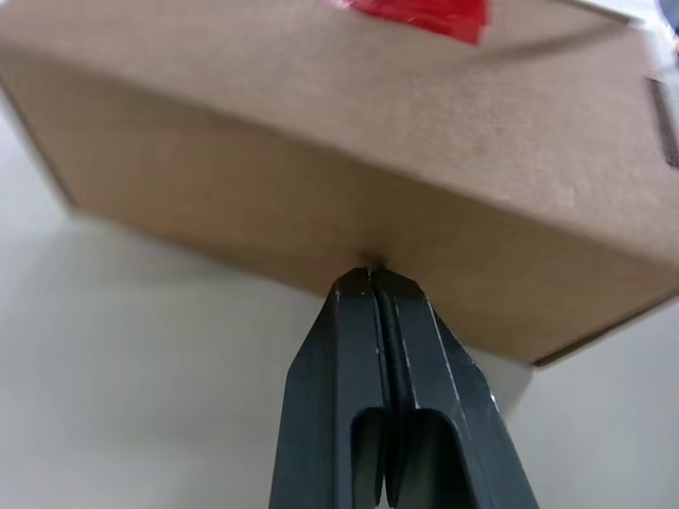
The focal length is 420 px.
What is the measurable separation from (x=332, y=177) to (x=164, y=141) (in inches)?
1.30

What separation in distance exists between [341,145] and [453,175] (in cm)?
2.0

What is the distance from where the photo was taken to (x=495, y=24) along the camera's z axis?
110 mm

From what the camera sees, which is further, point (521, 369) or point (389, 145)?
point (521, 369)

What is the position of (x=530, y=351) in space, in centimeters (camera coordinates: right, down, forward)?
(5.2, 2.6, 11.3)

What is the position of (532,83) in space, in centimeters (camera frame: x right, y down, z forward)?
(4.6, -4.1, 9.8)

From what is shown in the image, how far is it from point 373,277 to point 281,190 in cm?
2.6

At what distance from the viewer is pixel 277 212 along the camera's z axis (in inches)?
3.44

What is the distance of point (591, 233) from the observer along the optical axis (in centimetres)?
7.2

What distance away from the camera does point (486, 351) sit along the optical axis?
0.119m

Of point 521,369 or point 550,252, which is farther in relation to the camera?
point 521,369

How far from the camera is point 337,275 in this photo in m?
0.101

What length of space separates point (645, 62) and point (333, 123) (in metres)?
0.104

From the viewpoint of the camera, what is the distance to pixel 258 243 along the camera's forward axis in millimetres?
100

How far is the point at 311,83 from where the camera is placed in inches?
3.14

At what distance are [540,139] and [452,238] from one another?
0.098ft

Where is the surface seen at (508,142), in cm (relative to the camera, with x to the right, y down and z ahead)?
(3.4, -2.3, 8.3)

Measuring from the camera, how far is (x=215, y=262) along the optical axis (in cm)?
11.2

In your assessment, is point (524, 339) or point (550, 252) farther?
point (524, 339)

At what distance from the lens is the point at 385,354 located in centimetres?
6.8

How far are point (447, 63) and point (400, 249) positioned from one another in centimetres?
4.5
